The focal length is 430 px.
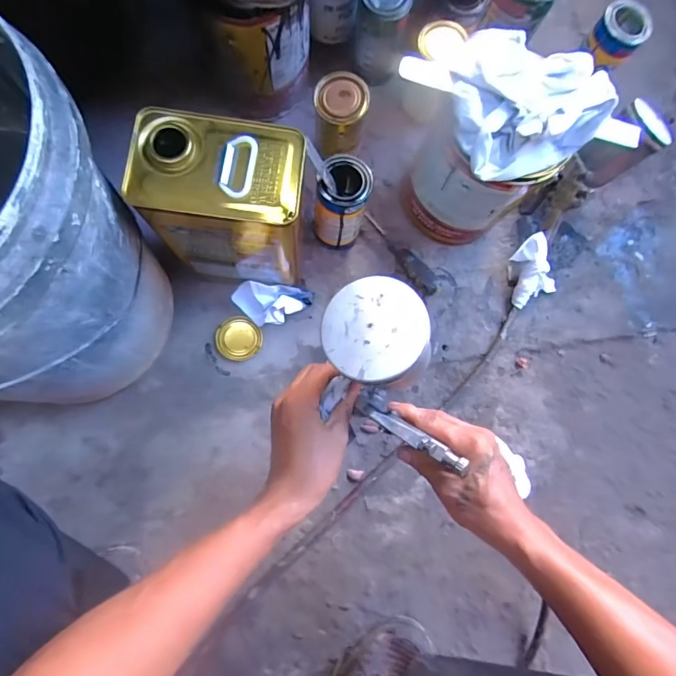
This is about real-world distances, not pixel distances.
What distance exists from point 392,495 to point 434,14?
701 millimetres

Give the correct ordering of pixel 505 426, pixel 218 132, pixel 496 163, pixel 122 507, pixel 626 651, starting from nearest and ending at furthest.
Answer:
pixel 626 651, pixel 218 132, pixel 496 163, pixel 122 507, pixel 505 426

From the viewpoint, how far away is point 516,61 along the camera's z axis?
0.466 meters

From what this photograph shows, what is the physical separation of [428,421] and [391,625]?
380 millimetres

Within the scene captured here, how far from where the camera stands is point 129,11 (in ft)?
2.164

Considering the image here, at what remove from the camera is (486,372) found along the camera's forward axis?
661 mm

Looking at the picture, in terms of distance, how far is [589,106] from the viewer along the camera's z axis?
453 millimetres

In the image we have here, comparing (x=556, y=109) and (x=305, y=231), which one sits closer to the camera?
(x=556, y=109)

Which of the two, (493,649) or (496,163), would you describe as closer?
(496,163)

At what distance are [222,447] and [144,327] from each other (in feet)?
0.661

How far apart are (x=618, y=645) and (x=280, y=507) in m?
0.274

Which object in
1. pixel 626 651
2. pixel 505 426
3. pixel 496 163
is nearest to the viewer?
pixel 626 651

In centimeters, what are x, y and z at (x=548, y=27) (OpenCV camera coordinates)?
(36.9, -54.4, 74.6)

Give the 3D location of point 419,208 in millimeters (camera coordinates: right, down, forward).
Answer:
(121, -192, 632)

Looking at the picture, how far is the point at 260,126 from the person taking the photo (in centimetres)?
43.0

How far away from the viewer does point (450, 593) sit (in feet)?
2.061

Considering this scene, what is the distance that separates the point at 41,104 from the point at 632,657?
564mm

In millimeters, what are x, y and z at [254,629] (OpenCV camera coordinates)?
(-118, 415, 607)

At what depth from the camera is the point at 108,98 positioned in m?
0.685

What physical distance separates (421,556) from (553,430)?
281mm

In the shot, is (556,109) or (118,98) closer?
(556,109)

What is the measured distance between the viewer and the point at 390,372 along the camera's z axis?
30.4 cm

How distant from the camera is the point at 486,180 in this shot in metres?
0.467
